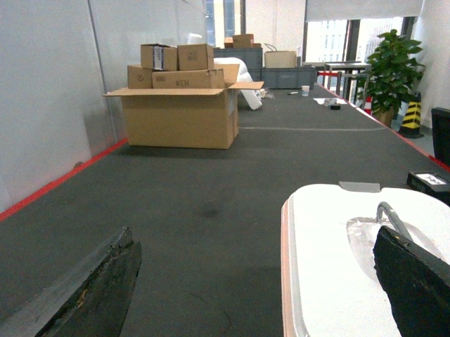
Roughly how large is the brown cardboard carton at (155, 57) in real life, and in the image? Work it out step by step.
Real span ≈ 14.3 cm
Edge pixels: (140, 57), (176, 57)
Span in the image = 176 - 140 = 36 px
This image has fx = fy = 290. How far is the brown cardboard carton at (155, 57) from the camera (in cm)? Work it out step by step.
Depth = focal length × real span / span in the image = 290 × 14.3 / 36 = 115.2 cm
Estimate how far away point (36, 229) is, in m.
0.693
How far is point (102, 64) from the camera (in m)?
1.207
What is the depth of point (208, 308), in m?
0.461
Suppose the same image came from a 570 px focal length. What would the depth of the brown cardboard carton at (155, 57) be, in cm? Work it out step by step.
Depth = focal length × real span / span in the image = 570 × 14.3 / 36 = 226.4 cm
